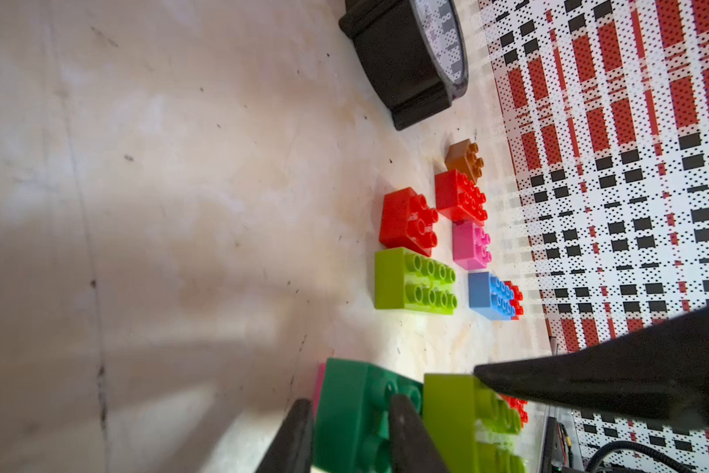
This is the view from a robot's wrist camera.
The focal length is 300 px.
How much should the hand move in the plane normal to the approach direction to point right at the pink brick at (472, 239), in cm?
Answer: Shift 10.8 cm right and 2.7 cm down.
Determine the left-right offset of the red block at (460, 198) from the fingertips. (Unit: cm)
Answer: It comes to 9.2 cm right.
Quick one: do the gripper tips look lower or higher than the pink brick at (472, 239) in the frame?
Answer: In the frame, the gripper tips appear lower than the pink brick at (472, 239).
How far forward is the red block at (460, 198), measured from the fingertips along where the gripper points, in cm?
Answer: 17.1 cm.
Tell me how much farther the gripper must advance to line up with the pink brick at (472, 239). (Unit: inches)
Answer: I'd say 6.7 in.
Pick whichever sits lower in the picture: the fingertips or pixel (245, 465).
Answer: In the picture, pixel (245, 465) appears lower than the fingertips.
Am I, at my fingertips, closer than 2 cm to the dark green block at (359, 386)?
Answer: yes
